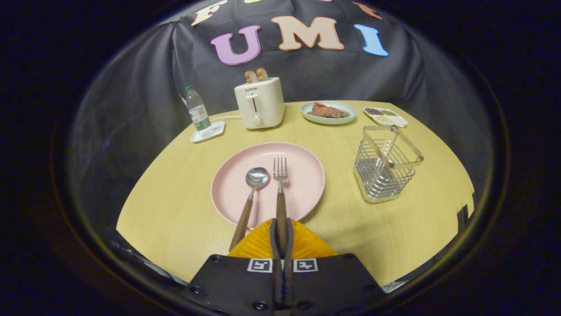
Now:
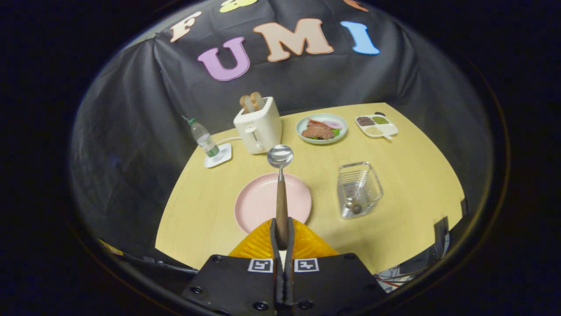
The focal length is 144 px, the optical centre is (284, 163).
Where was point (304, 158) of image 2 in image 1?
[308, 137]
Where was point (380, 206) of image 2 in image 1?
[405, 187]
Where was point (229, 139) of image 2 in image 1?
[224, 118]
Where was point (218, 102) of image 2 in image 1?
[220, 84]
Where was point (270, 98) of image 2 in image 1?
[275, 78]
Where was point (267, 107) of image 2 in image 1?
[272, 80]
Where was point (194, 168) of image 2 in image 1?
[178, 144]
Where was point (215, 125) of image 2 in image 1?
[212, 107]
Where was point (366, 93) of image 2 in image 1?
[372, 92]
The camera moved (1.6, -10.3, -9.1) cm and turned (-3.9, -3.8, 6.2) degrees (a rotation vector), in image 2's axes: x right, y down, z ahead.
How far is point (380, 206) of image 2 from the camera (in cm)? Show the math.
Match in image 1: (405, 187)
Lens distortion: too large to triangulate
Depth ≈ 27.5 cm
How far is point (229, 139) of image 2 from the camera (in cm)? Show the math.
Match in image 1: (224, 118)
Lens distortion: too large to triangulate
Depth ≈ 69.0 cm
